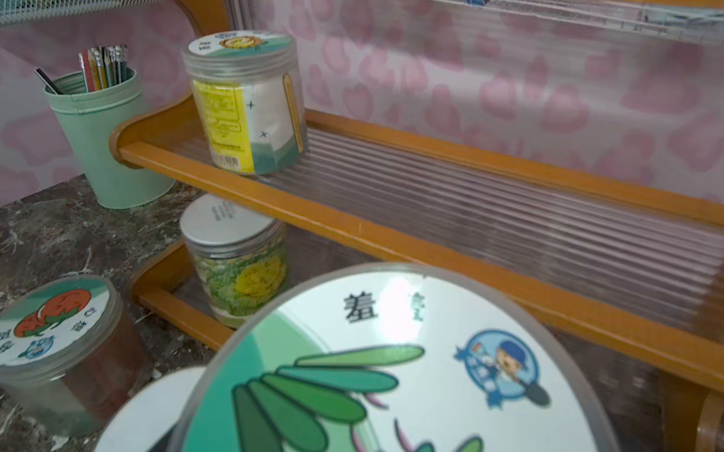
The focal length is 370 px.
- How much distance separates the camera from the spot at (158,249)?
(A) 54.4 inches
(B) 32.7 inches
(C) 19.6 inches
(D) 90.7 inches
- C
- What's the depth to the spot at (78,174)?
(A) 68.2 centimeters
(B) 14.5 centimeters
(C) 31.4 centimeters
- A
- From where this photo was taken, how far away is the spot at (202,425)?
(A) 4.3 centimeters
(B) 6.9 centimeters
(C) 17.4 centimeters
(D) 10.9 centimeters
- B
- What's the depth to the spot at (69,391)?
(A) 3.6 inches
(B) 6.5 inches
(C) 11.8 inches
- C
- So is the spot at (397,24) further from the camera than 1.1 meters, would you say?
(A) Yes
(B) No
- B
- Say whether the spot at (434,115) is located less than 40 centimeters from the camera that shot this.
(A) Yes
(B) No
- B
